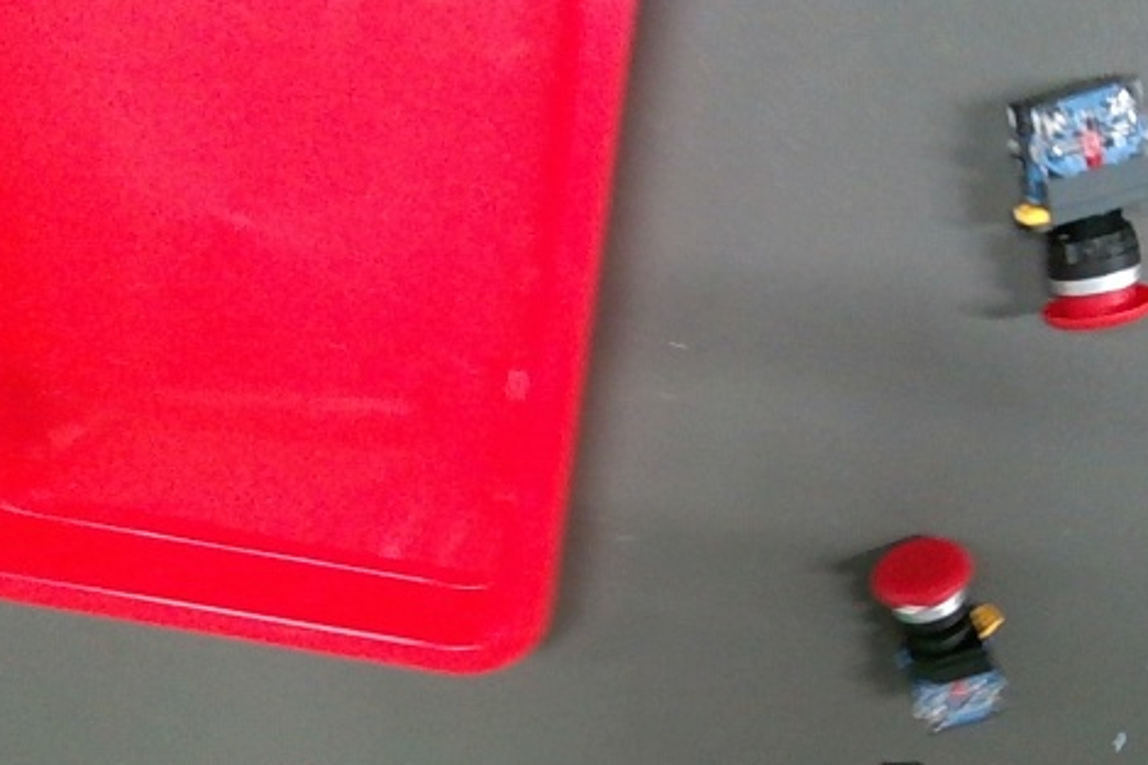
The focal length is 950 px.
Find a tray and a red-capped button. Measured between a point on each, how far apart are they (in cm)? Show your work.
Tray: pixel (247, 155), depth ≈ 33.0 cm
Red-capped button: pixel (926, 570), depth ≈ 37.1 cm
Gap in the image plane ≈ 29.1 cm
Depth gap = 37.1 - 33.0 = 4.1 cm
Straight-line distance = sqrt(gap in the image plane^2 + depth gap^2) = sqrt(29.1^2 + 4.1^2) = 29.4 cm
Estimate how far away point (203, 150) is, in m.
0.330
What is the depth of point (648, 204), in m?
0.332
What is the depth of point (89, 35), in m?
0.315
